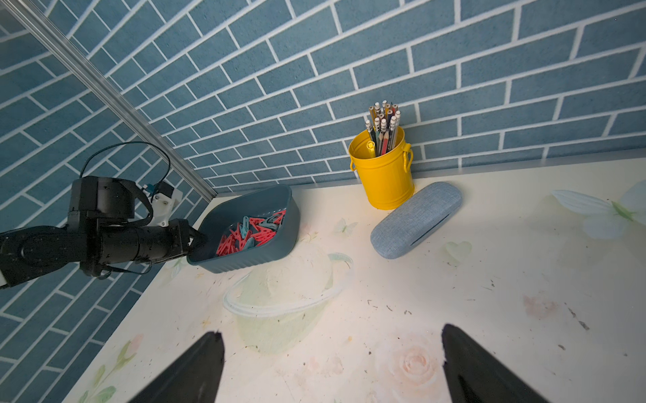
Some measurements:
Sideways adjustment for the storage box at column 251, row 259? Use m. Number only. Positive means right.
-0.157
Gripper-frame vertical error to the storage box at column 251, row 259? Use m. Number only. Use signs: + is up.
-0.210
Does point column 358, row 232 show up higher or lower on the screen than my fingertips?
higher
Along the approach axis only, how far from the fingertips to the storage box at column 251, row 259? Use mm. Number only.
314
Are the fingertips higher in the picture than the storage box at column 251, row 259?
no
